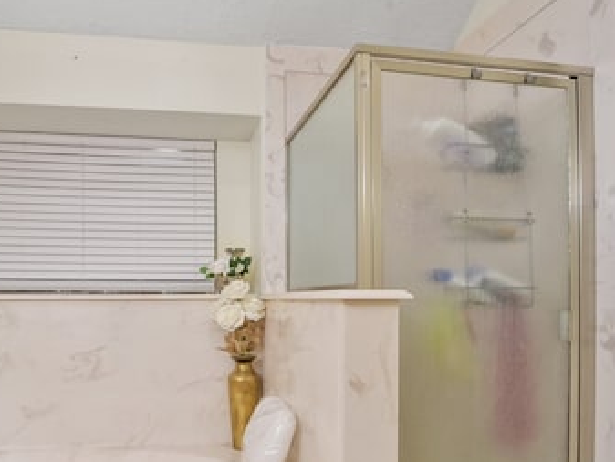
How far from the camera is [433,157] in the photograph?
156cm

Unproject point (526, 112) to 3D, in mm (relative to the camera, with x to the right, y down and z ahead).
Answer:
(659, -353, 1669)

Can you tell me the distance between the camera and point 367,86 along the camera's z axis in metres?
1.51

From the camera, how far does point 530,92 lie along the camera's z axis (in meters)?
1.68

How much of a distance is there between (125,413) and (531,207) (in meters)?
1.65

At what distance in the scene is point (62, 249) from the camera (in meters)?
2.09

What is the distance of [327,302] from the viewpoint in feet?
3.92

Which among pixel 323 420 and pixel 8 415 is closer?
pixel 323 420

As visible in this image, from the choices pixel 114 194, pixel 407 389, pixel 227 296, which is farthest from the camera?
pixel 114 194

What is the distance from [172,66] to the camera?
2015 mm

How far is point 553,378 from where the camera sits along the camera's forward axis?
1.60 m

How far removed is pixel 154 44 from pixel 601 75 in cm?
157

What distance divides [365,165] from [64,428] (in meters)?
1.51

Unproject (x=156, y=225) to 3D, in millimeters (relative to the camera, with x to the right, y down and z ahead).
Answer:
(-735, -23, 2227)

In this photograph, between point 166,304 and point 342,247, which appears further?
point 166,304

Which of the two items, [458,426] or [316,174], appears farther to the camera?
[316,174]

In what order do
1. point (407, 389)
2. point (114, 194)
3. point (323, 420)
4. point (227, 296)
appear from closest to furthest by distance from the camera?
1. point (323, 420)
2. point (407, 389)
3. point (227, 296)
4. point (114, 194)

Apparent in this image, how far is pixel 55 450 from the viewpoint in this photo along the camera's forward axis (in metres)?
1.64

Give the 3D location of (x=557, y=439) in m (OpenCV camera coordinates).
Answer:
(0.77, 0.66, 1.57)

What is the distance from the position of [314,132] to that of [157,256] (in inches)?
37.0

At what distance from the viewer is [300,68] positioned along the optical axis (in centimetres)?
219

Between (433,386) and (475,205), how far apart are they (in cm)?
57

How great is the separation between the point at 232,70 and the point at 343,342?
4.69 feet
